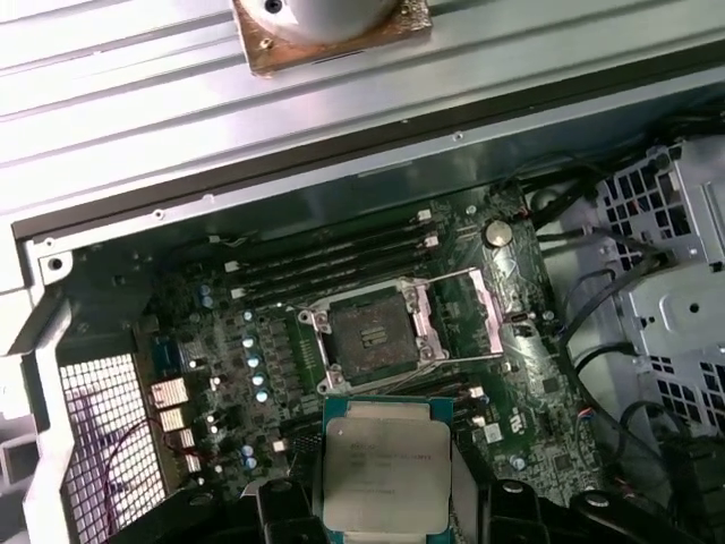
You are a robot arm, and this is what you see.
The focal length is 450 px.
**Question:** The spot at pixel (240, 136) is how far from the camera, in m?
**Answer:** around 0.374 meters

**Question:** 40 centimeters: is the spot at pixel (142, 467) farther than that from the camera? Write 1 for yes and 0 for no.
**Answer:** 0

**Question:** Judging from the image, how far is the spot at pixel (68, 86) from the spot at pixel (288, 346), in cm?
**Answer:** around 28.7 centimeters

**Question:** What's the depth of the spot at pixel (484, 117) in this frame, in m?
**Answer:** around 0.200 meters

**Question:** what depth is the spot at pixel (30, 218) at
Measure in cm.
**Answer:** around 19.4 centimeters

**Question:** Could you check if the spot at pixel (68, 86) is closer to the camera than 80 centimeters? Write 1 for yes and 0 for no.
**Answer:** 1

